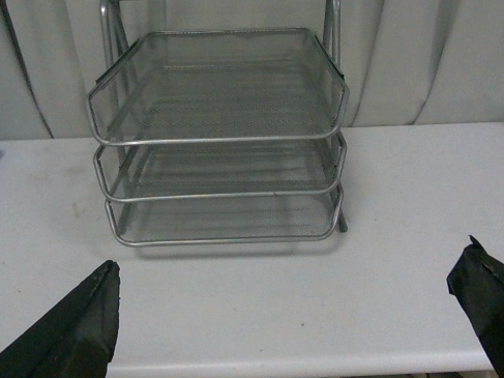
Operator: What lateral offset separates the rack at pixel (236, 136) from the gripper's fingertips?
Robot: Left: 11mm.
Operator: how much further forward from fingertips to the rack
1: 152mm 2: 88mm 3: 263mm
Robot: 3: 263mm
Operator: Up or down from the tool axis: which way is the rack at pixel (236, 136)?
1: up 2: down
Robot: 2: down
